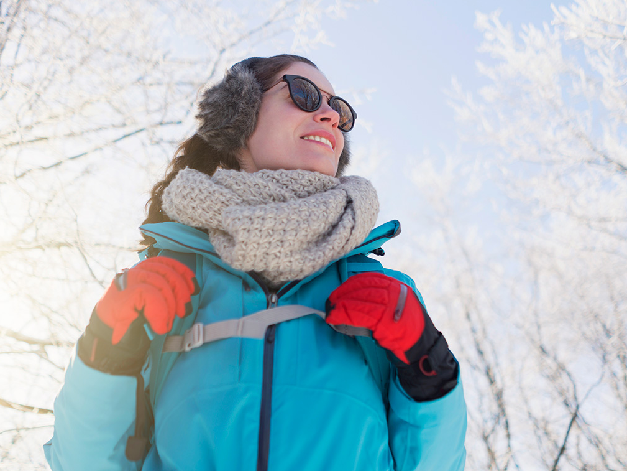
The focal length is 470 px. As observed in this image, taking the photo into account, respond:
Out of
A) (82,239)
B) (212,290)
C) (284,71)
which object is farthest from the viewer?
(82,239)

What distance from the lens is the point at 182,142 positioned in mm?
2134

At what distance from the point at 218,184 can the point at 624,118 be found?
5.46m

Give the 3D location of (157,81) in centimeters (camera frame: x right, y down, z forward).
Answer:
(-141, -140, 436)

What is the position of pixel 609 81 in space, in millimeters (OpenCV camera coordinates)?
(3391, -1758, 5107)

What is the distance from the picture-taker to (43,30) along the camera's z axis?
346cm

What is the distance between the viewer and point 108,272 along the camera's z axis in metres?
4.07

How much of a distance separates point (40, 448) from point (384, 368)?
3.16 meters

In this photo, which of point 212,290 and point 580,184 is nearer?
point 212,290

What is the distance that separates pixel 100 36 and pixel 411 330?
3815 mm

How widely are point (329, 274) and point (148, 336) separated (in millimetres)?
523

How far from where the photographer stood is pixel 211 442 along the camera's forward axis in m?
1.08

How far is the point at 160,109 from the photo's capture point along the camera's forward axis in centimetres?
439

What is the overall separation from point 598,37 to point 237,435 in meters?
3.57

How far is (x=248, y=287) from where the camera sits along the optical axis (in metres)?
1.30

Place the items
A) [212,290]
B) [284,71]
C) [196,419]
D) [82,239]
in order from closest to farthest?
[196,419] → [212,290] → [284,71] → [82,239]

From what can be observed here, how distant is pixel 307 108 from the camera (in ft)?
5.60

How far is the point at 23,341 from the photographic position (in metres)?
3.62

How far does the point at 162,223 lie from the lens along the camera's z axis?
1428mm

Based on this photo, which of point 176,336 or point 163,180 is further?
point 163,180

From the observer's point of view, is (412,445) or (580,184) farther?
(580,184)

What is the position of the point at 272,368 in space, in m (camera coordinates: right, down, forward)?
(-0.10, 0.32, 1.13)

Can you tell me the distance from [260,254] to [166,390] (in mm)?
424
